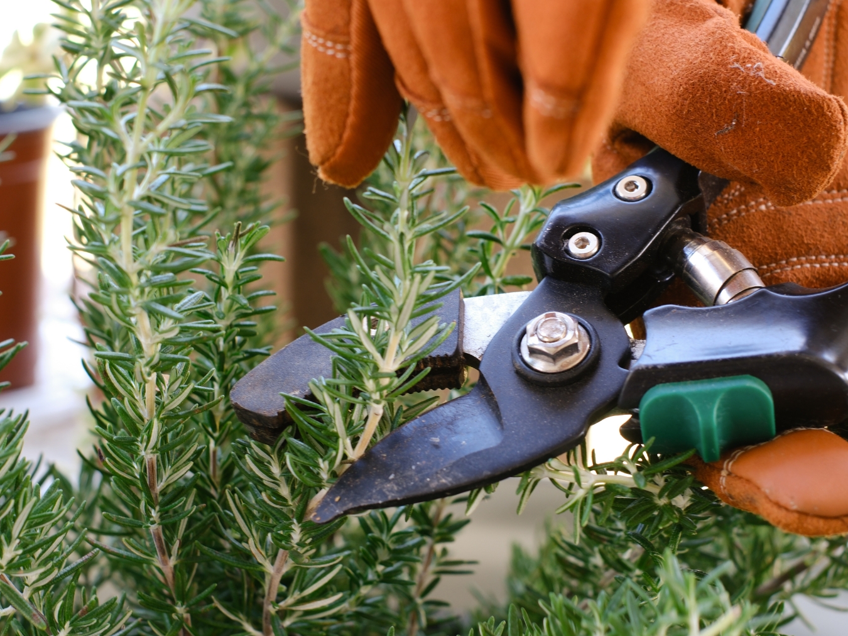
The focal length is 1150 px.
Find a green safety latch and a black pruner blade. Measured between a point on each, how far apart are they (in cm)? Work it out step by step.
Green safety latch: pixel (706, 415), depth ≈ 24.7 cm
Black pruner blade: pixel (493, 415), depth ≈ 26.6 cm
Offset across the image ≈ 4.5 cm
Depth offset = 26.6 − 24.7 = 1.9 cm
Total distance = √(offset across the image² + depth offset²) = √(4.5² + 1.9²) = 4.9 cm
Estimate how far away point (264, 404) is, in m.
0.272
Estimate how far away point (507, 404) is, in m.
0.264
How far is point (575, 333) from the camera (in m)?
0.264
